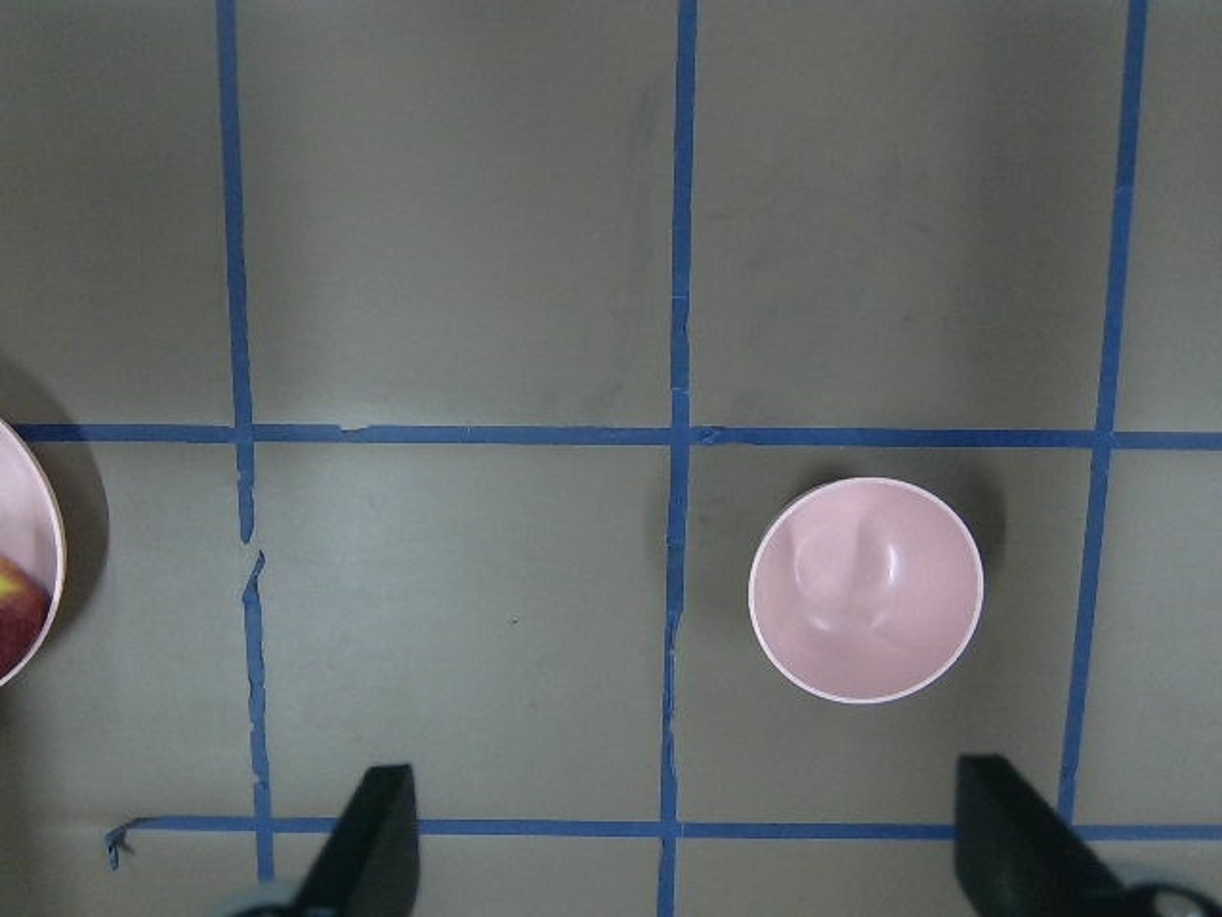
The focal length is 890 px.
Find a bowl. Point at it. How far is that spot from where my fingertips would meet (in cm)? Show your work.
Where the fingertips would meet: at (680, 780), depth ≈ 16.0 cm
Bowl: at (867, 574), depth ≈ 50.4 cm
Ahead = object depth - fingertip depth = 50.4 - 16.0 = 34.4 cm
Right of the fingertips ≈ 13.2 cm
Down from the fingertips ≈ 0.6 cm
Total distance = √(ahead² + right² + down²) = √(34.4² + 13.2² + 0.6²) = 36.9 cm
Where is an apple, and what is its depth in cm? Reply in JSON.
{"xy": [23, 600], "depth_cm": 49.5}
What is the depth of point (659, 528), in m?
0.503
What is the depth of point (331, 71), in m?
0.466
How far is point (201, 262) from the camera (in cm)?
48.1
